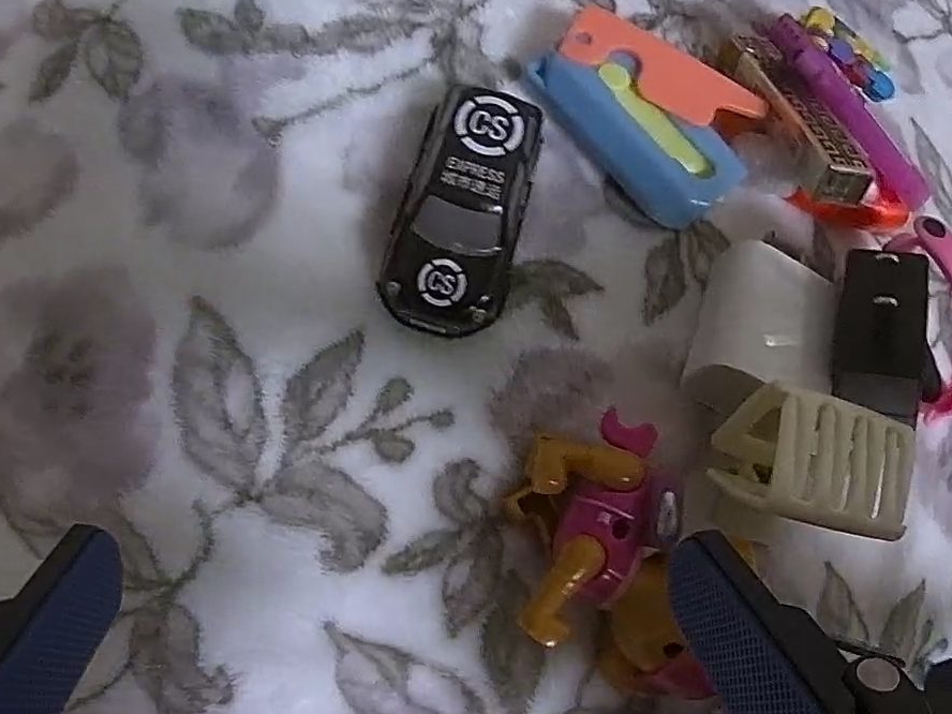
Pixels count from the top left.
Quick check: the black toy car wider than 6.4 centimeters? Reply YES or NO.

NO.

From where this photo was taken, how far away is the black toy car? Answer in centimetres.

15.8 centimeters.

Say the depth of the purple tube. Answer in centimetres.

17.0 centimeters.

